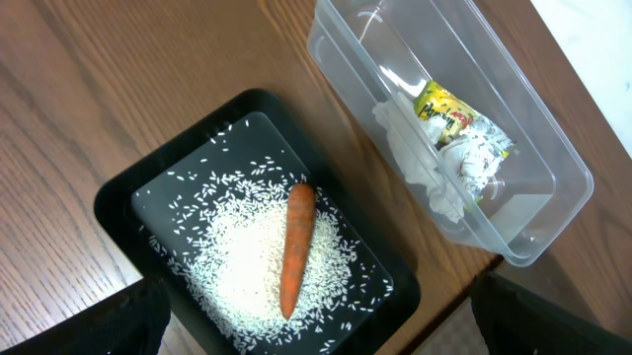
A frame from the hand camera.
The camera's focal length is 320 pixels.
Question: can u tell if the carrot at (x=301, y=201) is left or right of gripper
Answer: left

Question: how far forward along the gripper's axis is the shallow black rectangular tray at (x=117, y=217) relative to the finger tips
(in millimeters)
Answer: 171

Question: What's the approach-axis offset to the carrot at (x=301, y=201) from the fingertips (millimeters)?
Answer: 198

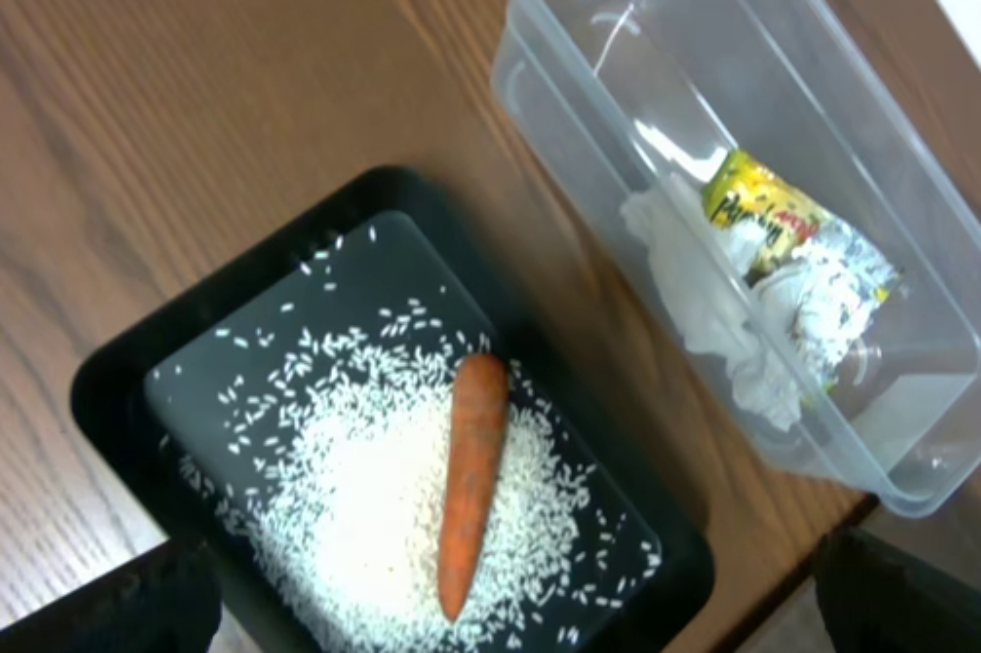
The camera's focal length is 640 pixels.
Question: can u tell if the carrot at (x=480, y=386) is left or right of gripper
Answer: left

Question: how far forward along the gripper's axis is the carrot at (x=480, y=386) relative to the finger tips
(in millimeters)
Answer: 199

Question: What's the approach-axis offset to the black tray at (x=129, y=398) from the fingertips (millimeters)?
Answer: 182

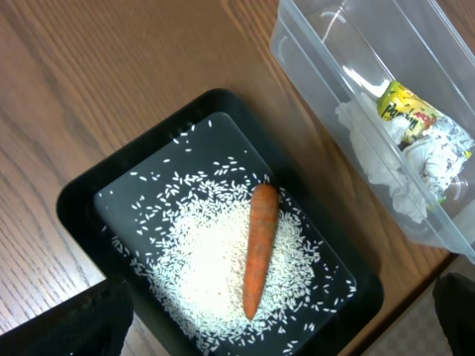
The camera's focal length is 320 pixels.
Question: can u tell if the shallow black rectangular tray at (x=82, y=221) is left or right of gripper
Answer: left

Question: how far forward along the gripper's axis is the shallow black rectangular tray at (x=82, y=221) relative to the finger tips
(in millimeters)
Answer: 171

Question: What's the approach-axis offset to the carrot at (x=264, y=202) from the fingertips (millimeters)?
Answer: 198

